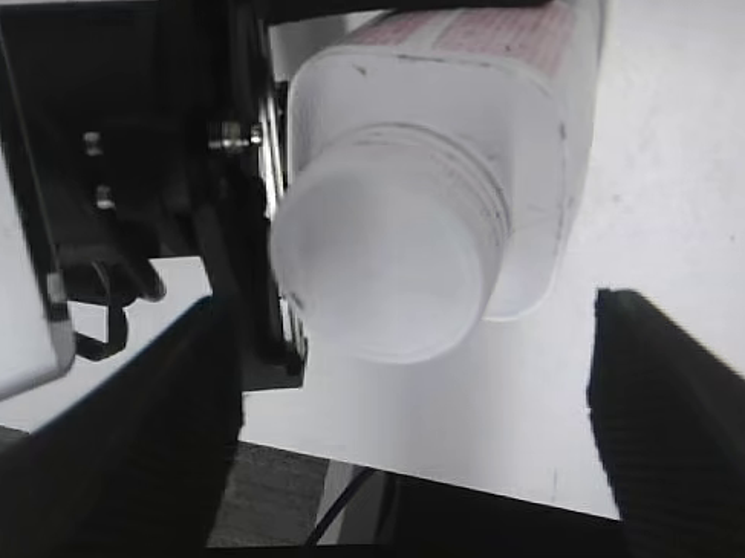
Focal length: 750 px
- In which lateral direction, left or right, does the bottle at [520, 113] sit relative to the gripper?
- That's right.
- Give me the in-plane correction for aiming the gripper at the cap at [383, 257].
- Move the gripper 0.5cm left and 1.4cm up.
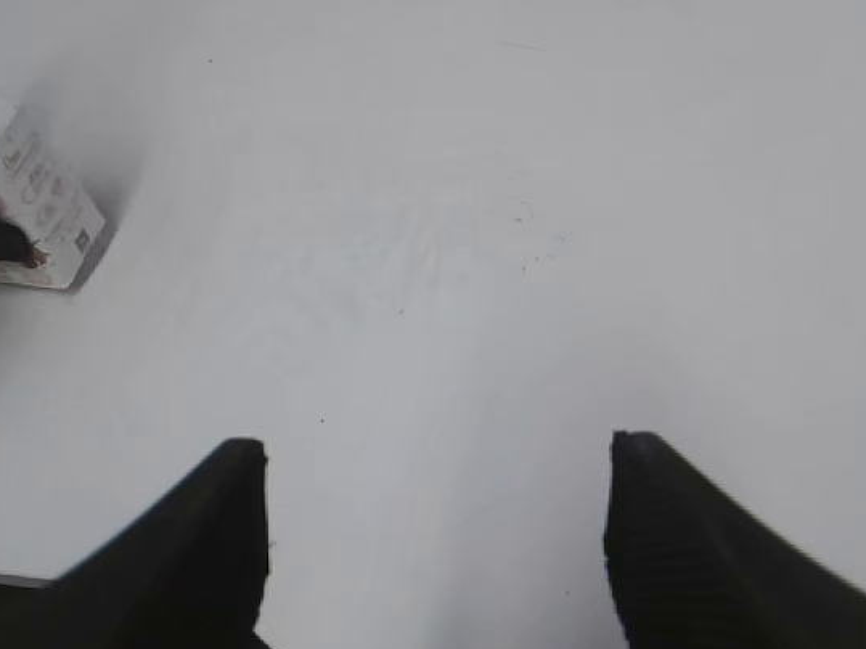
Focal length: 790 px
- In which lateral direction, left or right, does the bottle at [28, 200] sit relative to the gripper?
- That's left.
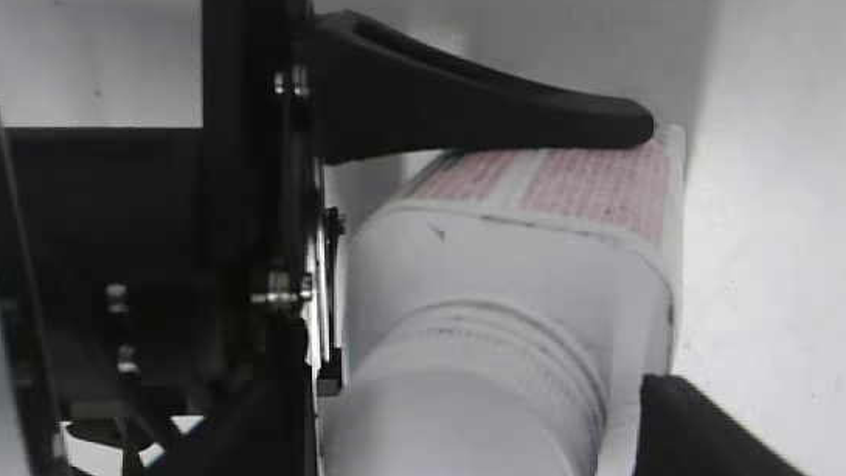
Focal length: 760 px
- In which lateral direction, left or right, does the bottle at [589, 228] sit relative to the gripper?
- That's right.
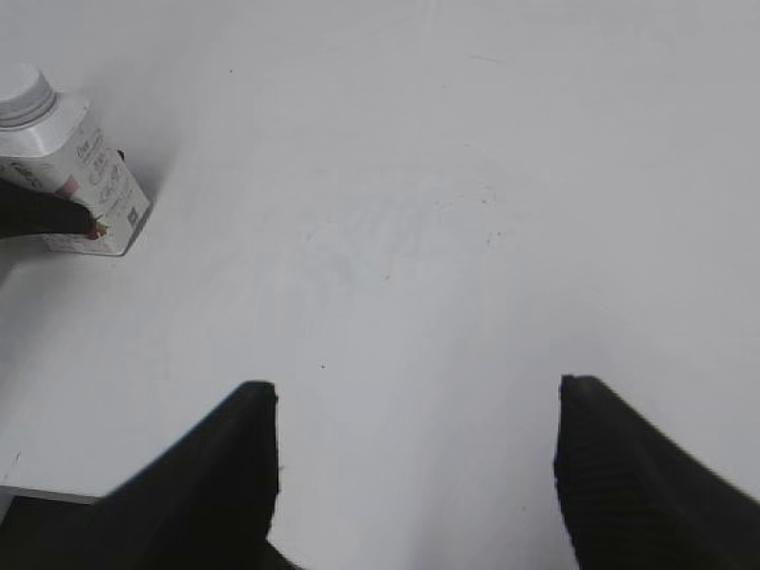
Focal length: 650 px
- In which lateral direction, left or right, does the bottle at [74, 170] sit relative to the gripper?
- That's left.
